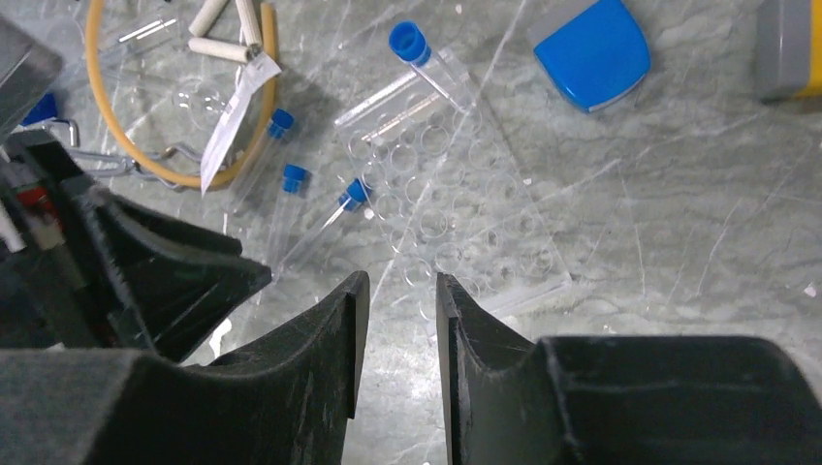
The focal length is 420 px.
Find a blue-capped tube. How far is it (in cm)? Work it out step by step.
Position in the image: (261, 157)
Opposite edges: (247, 156), (274, 172)
Span in pixels = √((274 − 247)² + (172 − 156)²) = 31 px
Real span ≈ 2.1 cm
Distance from the camera = focal length × real span / span in pixels = 420 × 2.1 / 31 = 28.5 cm
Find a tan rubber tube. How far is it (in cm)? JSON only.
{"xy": [170, 174], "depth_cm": 31.0}
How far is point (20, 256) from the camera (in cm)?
14.9
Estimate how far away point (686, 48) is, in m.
0.201
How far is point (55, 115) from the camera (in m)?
0.375
